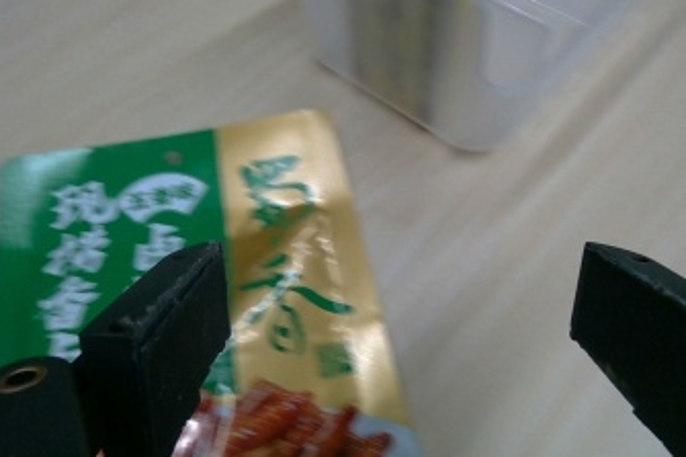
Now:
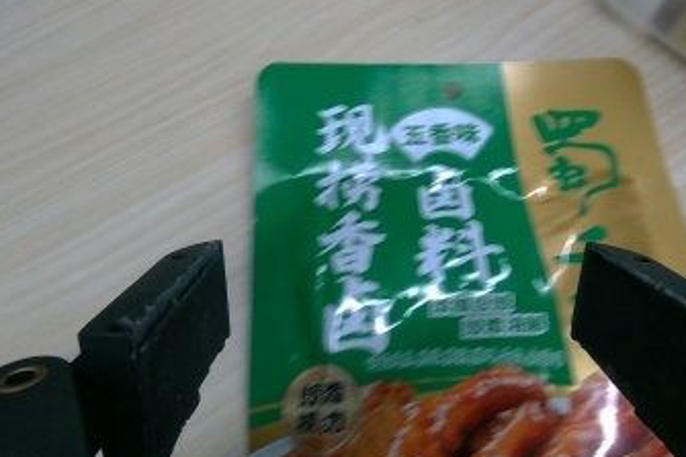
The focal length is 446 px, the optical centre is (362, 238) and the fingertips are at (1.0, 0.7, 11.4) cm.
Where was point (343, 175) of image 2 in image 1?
[71, 244]
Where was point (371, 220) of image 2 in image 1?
[90, 281]
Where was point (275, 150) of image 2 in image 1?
[12, 231]
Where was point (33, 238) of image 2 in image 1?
out of view
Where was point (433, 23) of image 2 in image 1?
[179, 98]
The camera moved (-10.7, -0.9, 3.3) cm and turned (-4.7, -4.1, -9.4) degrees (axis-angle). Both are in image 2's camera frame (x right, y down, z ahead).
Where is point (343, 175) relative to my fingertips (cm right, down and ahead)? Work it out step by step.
In image 1: (71, 244)
Lens distortion: small
With the camera's turn undone = (71, 244) rotated by (4.7, 4.1, 9.4) degrees = (118, 165)
Parallax in x = 118 − 343 = -225 px
Pixels from centre = 118 − 362 = -244 px
Depth = (focal length × move right − pixels from centre × move ahead) / parallax = (446 × (-10.7) − (-244) × 3.3) / (-225) = (-4772.2 − (-805.2)) / (-225) = -3967 / (-225) = 17.6 cm
Right of the camera = (x − centre x) × depth / focal length = (343 − 362) × 17.6 / 446 = -0.7 cm
Down from the camera = (y − centre y) × depth / focal length = (175 − 238) × 17.6 / 446 = -2.5 cm
From the fingertips = (right, down, depth) − fingertips = (-0.7, -2.5, 17.6) − (1.0, 0.7, 11.4) = (-1.7, -3.2, 6.2) cm
Between the fingers? no
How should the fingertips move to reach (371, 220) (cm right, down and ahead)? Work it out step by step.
In image 1: (90, 281)
Lens distortion: small
With the camera's turn undone = (90, 281) rotated by (4.7, 4.1, 9.4) degrees = (132, 203)
Parallax in x = 132 − 371 = -239 px
Pixels from centre = 132 − 362 = -230 px
Depth = (focal length × move right − pixels from centre × move ahead) / parallax = (446 × (-10.7) − (-230) × 3.3) / (-239) = (-4772.2 − (-759)) / (-239) = -4013.2 / (-239) = 16.8 cm
Right of the camera = (x − centre x) × depth / focal length = (371 − 362) × 16.8 / 446 = 0.3 cm
Down from the camera = (y − centre y) × depth / focal length = (220 − 238) × 16.8 / 446 = -0.7 cm
From the fingertips = (right, down, depth) − fingertips = (0.3, -0.7, 16.8) − (1.0, 0.7, 11.4) = (-0.7, -1.4, 5.4) cm
Between the fingers? no
